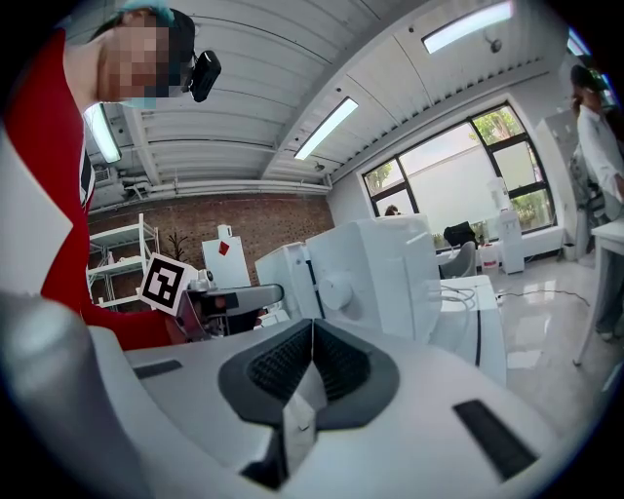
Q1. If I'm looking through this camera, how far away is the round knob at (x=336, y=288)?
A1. ~145 millimeters

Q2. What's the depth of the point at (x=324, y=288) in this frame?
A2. ~159 millimeters

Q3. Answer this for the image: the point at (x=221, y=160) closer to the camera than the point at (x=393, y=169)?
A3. yes

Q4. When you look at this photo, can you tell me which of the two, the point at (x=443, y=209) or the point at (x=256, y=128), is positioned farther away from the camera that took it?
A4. the point at (x=443, y=209)

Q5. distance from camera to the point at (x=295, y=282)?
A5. ~187 millimeters

